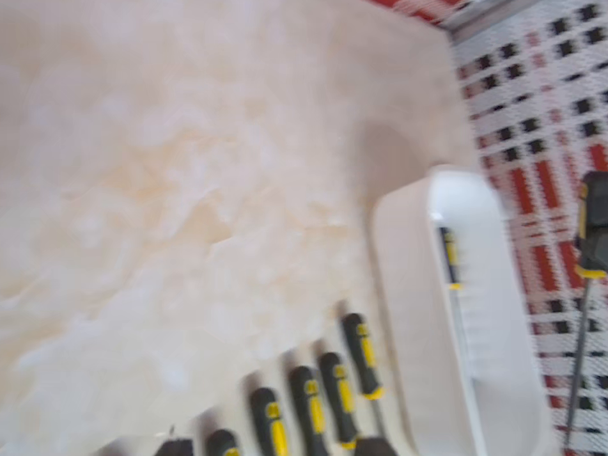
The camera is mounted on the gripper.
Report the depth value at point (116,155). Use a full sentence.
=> The depth at point (116,155) is 22.3cm.
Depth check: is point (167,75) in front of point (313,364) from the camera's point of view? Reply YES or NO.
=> YES
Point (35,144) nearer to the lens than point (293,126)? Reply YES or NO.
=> YES
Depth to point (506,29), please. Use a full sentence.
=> Looking through the camera, point (506,29) is about 67.4cm away.
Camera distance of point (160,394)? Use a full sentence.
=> In this image, the depth of point (160,394) is roughly 21.7cm.
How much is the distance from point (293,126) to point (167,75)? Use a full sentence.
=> The vector from point (293,126) to point (167,75) has a length of 11.3cm.
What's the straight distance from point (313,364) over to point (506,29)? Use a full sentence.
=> As the crow flies, point (313,364) to point (506,29) is 60.4cm.
